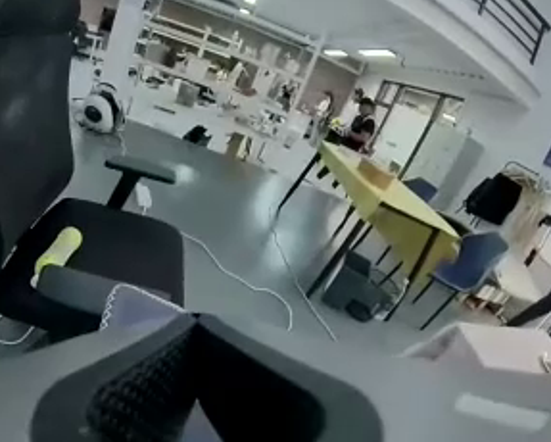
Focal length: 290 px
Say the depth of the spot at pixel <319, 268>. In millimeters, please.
2241 mm
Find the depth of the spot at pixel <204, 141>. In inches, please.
137.2 in
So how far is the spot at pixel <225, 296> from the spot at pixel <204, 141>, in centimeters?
248.9 cm
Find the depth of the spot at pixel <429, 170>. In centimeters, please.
499.6 cm
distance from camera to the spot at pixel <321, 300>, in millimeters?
1901 mm
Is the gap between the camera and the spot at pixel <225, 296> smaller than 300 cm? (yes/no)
yes
